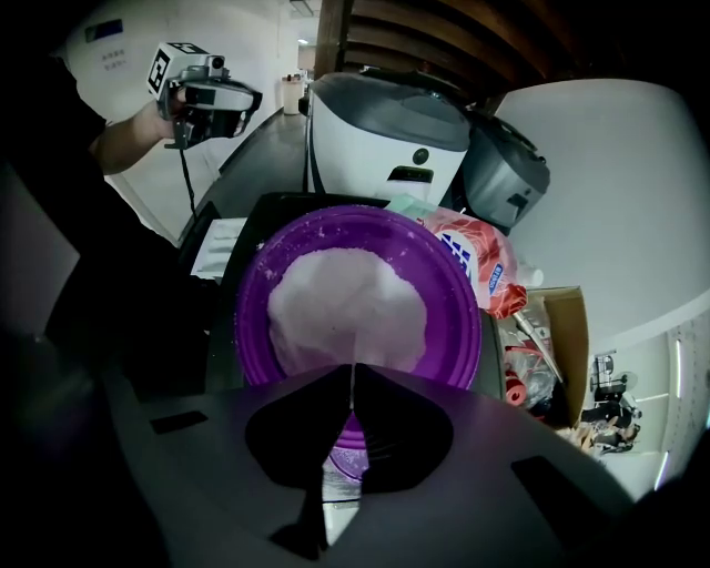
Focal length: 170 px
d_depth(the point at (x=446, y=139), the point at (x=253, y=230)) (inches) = 2
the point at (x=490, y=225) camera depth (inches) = 7
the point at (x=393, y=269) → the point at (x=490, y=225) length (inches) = 5
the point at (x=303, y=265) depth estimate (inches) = 6
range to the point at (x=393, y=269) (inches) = 7
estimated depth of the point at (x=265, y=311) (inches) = 5
